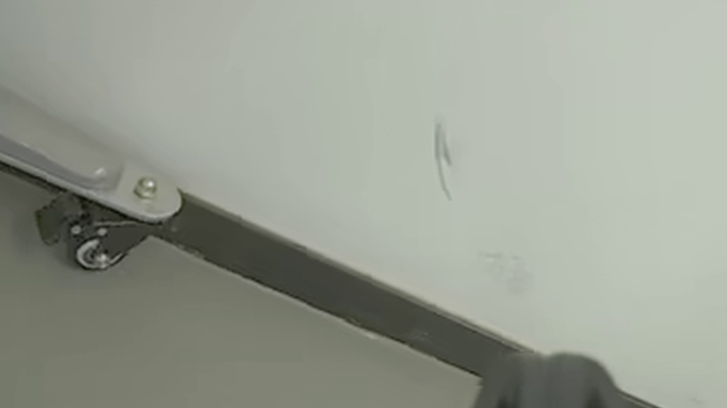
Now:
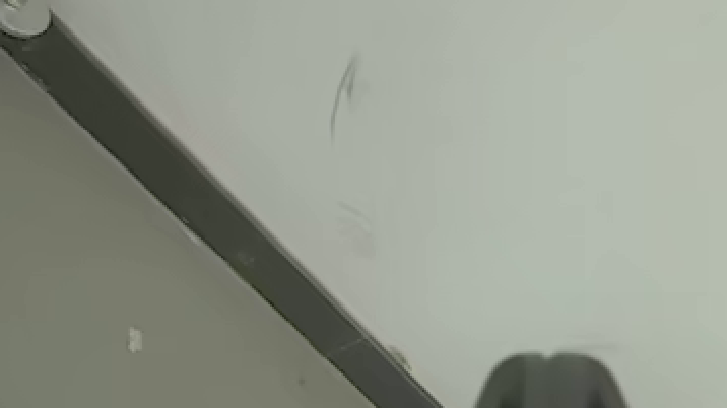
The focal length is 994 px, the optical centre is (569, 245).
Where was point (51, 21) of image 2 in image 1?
[183, 197]
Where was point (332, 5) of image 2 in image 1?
[401, 81]
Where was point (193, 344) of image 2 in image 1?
out of view
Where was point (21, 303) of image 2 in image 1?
out of view
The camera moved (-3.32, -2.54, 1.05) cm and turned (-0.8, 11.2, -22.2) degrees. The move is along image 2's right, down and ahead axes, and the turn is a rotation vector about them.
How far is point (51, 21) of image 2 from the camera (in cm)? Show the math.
In image 1: (183, 197)
Lens distortion: too large to triangulate
Depth by eye ≈ 60.7 cm
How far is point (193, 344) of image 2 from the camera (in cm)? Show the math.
In image 1: out of view, so can't triangulate
Depth by eye ≈ 65.2 cm
